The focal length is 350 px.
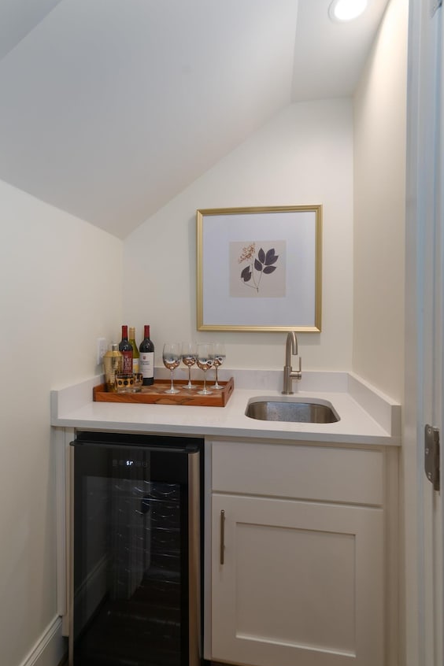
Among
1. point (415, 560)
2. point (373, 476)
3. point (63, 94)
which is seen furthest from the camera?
point (373, 476)

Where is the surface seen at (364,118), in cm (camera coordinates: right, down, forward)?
(65, -99, 156)

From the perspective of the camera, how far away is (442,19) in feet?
1.92

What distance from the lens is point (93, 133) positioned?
1.19 m

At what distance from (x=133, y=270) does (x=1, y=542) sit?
4.44 ft

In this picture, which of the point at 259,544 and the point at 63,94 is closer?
the point at 63,94

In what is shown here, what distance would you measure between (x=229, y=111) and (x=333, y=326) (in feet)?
3.80

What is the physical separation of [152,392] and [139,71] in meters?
1.28

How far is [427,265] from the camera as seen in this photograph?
2.08 ft

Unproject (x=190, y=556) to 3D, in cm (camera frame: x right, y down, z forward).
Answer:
(-11, 77, 122)

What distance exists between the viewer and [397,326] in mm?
1182

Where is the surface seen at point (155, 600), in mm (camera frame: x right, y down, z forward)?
(-238, 955, 1281)

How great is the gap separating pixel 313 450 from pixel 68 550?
3.16 feet

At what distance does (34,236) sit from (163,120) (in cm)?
68

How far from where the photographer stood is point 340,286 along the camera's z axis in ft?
5.98

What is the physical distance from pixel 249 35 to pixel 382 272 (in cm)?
100

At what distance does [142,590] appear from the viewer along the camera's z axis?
1294 millimetres

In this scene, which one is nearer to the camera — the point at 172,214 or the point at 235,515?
the point at 235,515

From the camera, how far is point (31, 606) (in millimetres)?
1202

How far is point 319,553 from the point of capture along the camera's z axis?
3.97ft

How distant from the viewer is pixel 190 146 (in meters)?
1.61

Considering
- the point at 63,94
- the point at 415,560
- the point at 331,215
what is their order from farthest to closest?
1. the point at 331,215
2. the point at 63,94
3. the point at 415,560

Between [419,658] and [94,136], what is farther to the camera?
[94,136]
